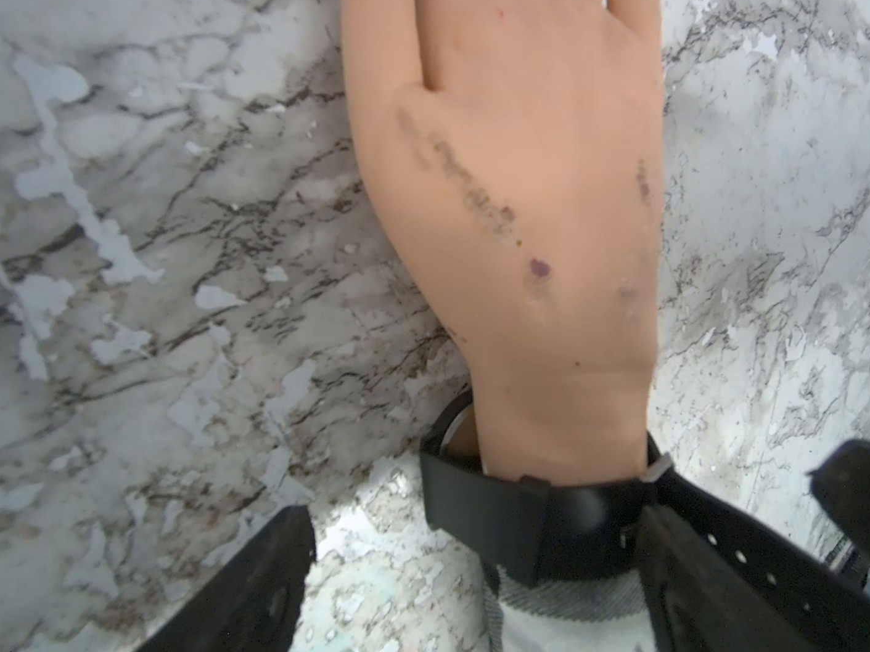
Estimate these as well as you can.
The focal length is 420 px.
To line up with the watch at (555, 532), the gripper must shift right.
